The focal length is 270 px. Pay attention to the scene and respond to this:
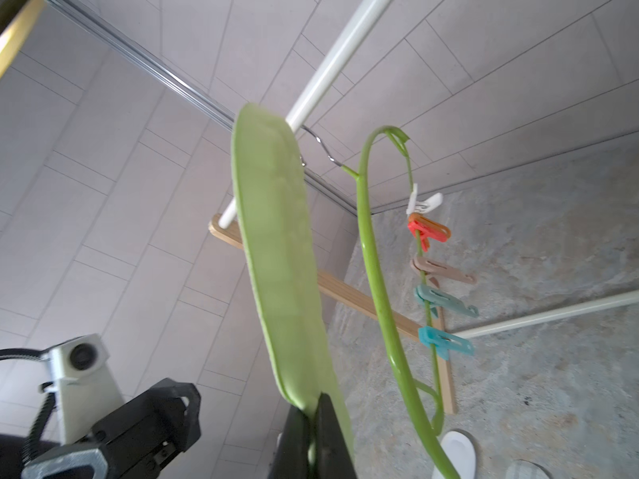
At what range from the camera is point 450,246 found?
0.610 m

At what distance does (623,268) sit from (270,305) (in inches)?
20.26

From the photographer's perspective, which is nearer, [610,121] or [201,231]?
[610,121]

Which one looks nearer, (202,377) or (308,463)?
(308,463)

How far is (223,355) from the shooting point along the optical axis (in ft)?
2.412

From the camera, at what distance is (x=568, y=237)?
17.42 inches

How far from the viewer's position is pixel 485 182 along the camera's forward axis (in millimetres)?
610

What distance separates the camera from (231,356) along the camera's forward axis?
74.5 cm

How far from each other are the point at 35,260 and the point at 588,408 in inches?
39.56

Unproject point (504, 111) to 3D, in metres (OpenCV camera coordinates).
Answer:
(0.309, -0.198, 0.479)

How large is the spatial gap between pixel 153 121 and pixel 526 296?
89.5 cm

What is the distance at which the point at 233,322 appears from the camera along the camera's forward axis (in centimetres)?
75.6

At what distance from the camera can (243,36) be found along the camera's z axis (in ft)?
1.791

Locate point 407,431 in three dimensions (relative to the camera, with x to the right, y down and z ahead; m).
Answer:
(0.165, 0.341, 0.502)

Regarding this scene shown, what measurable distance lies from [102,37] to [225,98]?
0.301 meters

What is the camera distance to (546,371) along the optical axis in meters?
0.388

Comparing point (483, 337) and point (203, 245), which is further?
point (203, 245)

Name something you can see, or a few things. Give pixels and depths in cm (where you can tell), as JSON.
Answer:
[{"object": "grey-striped insole", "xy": [527, 470]}, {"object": "pale mint foot-shaped insole", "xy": [279, 256]}, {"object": "white insole", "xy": [456, 452], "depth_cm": 42.3}]
